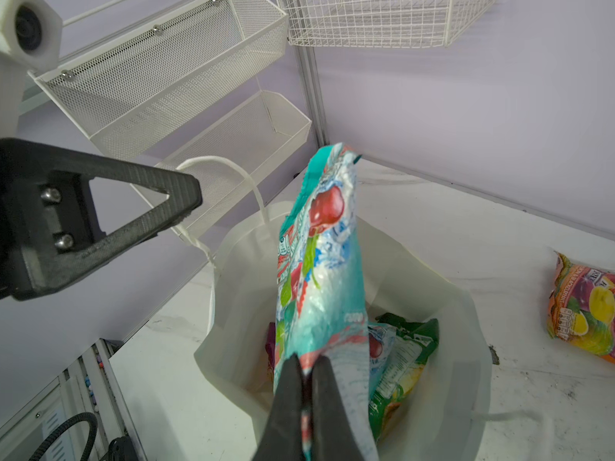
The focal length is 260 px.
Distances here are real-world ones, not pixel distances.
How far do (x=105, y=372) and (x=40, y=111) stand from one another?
0.439m

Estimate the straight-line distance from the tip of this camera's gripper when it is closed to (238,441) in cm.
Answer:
39.1

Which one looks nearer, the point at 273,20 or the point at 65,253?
the point at 65,253

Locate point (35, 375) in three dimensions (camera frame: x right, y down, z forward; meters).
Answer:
(-0.514, 0.257, 0.488)

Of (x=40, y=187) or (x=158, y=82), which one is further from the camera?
(x=158, y=82)

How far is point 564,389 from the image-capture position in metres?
0.339

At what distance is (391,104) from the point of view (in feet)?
1.887

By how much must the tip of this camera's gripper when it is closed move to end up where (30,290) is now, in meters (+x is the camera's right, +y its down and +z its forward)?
(-0.122, -0.023, 0.019)

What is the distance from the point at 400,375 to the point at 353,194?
0.220 m

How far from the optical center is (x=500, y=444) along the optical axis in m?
0.324

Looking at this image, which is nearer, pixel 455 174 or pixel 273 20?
pixel 273 20

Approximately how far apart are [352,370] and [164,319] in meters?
0.566

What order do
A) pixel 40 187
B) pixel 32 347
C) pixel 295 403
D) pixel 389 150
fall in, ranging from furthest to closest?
pixel 389 150 → pixel 32 347 → pixel 40 187 → pixel 295 403

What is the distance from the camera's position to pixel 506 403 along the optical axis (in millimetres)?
345

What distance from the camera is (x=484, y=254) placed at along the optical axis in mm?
465

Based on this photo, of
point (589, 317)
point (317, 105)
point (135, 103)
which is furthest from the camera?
point (317, 105)

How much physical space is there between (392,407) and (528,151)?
1.524 ft

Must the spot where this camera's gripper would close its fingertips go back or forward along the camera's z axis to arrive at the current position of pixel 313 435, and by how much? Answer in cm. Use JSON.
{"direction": "back", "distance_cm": 2.7}

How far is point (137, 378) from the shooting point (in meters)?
0.479

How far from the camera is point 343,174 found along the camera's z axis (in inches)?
4.00

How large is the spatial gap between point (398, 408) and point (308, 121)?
45.7 centimetres

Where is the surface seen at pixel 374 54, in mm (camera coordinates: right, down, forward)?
(139, -341, 527)

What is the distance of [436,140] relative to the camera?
0.556 m

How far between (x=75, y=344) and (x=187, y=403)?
0.283 metres

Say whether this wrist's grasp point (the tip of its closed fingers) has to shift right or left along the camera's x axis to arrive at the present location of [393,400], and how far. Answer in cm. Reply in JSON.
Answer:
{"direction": "right", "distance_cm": 8.4}

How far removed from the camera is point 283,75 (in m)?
0.618

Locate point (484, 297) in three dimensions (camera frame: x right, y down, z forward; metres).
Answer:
(0.287, 0.102, 0.425)
